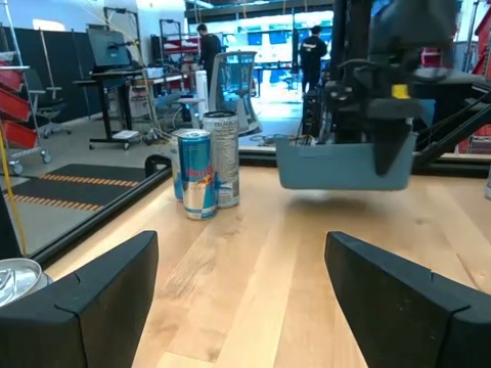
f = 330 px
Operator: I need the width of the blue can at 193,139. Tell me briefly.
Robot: The width of the blue can at 193,139 is 0.053 m.
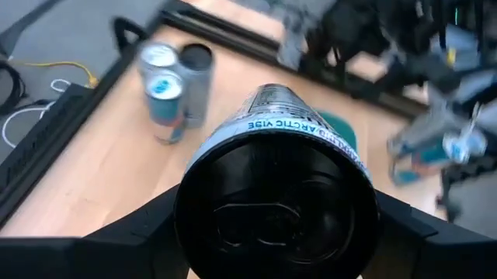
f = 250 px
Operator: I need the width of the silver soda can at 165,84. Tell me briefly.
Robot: The width of the silver soda can at 165,84 is 0.050 m.
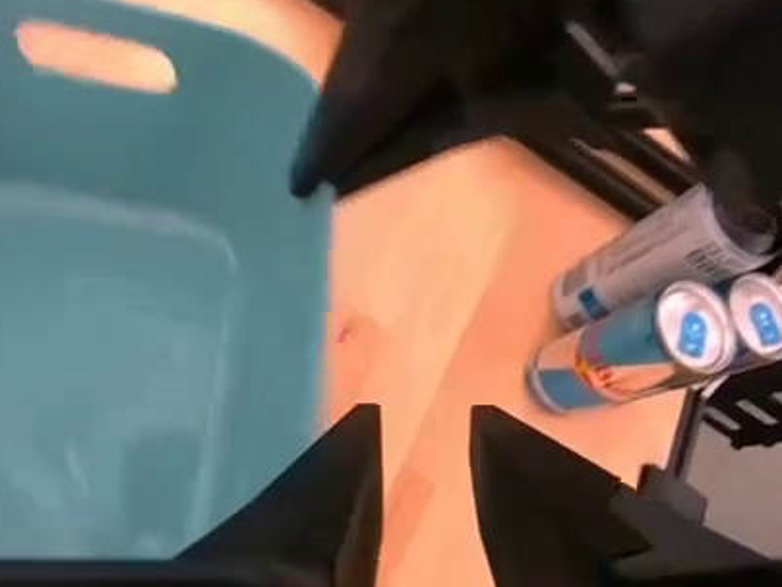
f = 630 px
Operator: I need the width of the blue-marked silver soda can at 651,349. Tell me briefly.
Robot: The width of the blue-marked silver soda can at 651,349 is 0.051 m.
